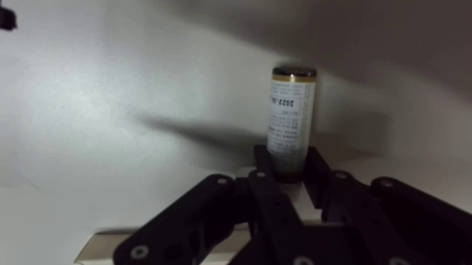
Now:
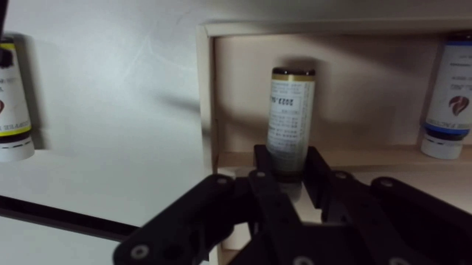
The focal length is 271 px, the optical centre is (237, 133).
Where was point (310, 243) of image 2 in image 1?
on the gripper
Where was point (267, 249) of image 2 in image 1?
on the gripper
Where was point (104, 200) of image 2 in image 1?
out of view
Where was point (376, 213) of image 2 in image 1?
on the gripper
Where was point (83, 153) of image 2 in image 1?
out of view
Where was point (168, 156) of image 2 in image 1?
out of view
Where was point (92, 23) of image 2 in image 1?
out of view
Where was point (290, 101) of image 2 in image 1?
moved
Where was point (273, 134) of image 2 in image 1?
moved
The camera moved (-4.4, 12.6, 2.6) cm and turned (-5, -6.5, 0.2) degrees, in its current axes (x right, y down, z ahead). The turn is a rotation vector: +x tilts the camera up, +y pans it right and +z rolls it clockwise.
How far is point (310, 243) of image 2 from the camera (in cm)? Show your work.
In image 1: it moves with the camera, so can't triangulate
Depth ≈ 7.7 cm
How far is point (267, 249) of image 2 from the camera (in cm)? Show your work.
In image 1: it moves with the camera, so can't triangulate
Depth ≈ 8.3 cm
